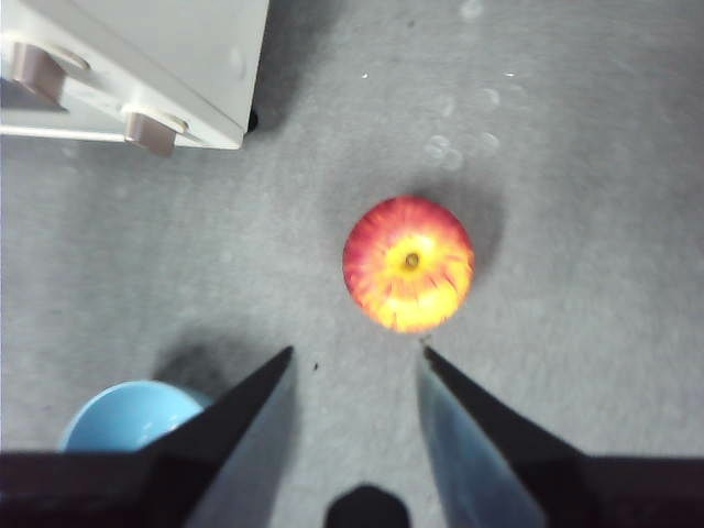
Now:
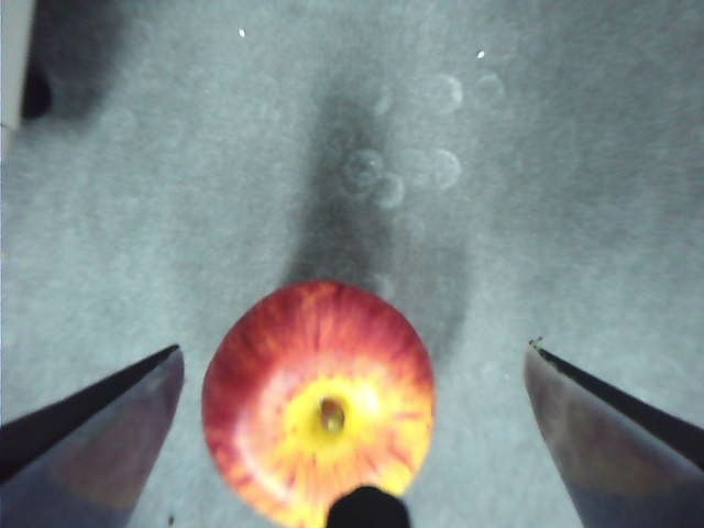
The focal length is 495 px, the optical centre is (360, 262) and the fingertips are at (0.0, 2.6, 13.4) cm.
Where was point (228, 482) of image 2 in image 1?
[355, 294]
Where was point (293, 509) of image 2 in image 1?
[390, 305]
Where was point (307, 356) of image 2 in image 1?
[398, 224]
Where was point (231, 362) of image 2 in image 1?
[359, 229]
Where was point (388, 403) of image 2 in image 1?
[442, 249]
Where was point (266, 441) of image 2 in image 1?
[377, 268]
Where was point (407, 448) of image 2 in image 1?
[453, 276]
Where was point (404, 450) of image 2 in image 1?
[451, 277]
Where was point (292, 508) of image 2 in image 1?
[389, 304]
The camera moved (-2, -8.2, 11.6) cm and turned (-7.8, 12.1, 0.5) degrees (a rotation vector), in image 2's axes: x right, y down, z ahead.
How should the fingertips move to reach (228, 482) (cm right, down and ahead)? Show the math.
Same point in image 1: (355, 294)
Lens distortion: small
Corrected for the turn = (355, 294) rotated by (7.8, -12.1, -0.5) degrees = (248, 227)
Disparity in y = 227 - 482 = -255 px
Pixels from centre = 227 - 262 = -35 px
Depth = (focal length * move down - pixels from centre * move ahead) / disparity = (495 * (-8.2) - (-35) * 11.6) / (-255) = (-4059 - (-406)) / (-255) = -3653 / (-255) = 14.3 cm
Right of the camera = (x - centre x) * depth / focal length = (228 - 360) * 14.3 / 495 = -3.8 cm
Down from the camera = (y - centre y) * depth / focal length = (482 - 262) * 14.3 / 495 = 6.4 cm
Offset = (right, down, depth) - fingertips = (-3.8, 6.4, 14.3) - (0.0, 2.6, 13.4) = (-3.8, 3.8, 0.9) cm
Between the fingers? no
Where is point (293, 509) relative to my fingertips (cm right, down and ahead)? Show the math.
Same point in image 1: (390, 305)
Lens distortion: small
Corrected for the turn = (390, 305) rotated by (7.8, -12.1, -0.5) degrees = (285, 238)
Disparity in y = 238 - 509 = -271 px
Pixels from centre = 238 - 262 = -24 px
Depth = (focal length * move down - pixels from centre * move ahead) / disparity = (495 * (-8.2) - (-24) * 11.6) / (-271) = (-4059 - (-278.4)) / (-271) = -3780.6 / (-271) = 14.0 cm
Right of the camera = (x - centre x) * depth / focal length = (293 - 360) * 14.0 / 495 = -1.9 cm
Down from the camera = (y - centre y) * depth / focal length = (509 - 262) * 14.0 / 495 = 7.0 cm
Offset = (right, down, depth) - fingertips = (-1.9, 7.0, 14.0) - (0.0, 2.6, 13.4) = (-1.9, 4.4, 0.6) cm
Between the fingers? no
